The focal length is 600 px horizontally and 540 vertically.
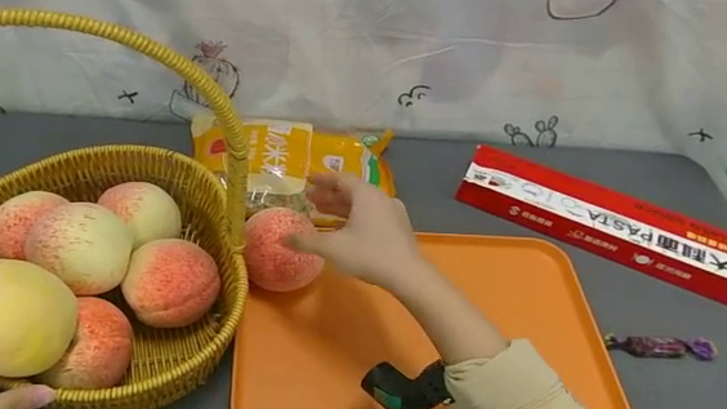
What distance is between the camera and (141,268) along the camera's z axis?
0.420m

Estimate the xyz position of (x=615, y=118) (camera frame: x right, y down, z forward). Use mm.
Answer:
(273, -104, 724)

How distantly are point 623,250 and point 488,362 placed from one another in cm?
30.4

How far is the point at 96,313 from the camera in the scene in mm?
388

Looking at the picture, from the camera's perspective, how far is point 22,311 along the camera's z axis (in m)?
0.317

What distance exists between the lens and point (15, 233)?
0.422m

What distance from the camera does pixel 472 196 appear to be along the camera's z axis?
62.8 cm

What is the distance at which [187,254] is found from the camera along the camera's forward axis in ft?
1.423

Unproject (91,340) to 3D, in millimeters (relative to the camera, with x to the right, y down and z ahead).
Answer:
(-179, 100, 371)

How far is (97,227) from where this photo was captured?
400 millimetres

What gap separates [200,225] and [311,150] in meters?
0.147

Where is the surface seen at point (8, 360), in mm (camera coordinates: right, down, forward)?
(-205, 101, 318)

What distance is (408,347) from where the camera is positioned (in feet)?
1.641

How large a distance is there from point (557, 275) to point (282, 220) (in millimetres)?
266

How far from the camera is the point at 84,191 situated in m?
0.510

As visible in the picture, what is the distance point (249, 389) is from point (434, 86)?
1.310 feet
